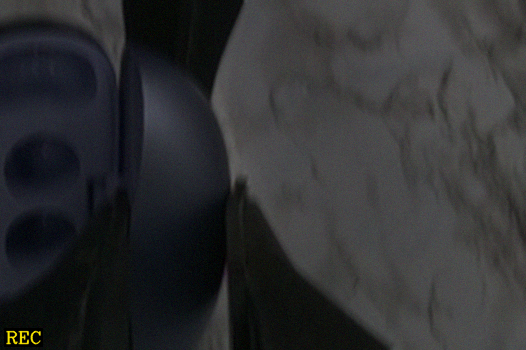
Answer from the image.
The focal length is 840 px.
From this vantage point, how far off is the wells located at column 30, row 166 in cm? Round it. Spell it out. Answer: fifteen centimetres
